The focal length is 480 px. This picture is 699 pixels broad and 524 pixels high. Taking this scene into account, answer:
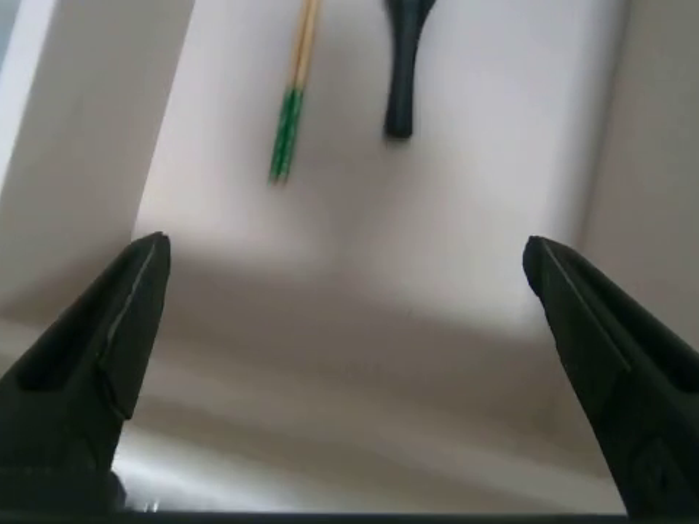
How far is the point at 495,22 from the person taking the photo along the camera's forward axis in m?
0.374

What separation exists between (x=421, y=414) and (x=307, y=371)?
0.087 meters

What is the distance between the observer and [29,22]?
22.3 centimetres

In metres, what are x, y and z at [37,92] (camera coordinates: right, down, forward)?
(-0.158, -0.086, 0.228)

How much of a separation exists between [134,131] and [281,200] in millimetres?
114

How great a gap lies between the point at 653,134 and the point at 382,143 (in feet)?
0.558

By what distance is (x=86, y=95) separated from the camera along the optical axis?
0.876 feet

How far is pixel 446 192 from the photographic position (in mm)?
360

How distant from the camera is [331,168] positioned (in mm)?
359

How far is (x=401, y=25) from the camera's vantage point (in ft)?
1.172

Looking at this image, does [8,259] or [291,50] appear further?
[291,50]

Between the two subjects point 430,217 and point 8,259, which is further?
point 430,217

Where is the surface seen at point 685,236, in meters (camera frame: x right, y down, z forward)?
(0.168, -0.013, 0.250)

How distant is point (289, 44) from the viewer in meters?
0.367

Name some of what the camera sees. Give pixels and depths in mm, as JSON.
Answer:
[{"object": "chopsticks", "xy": [293, 101], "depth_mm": 360}]

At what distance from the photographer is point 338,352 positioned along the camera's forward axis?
1.139ft

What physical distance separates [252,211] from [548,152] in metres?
0.225

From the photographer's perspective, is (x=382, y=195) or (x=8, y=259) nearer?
(x=8, y=259)
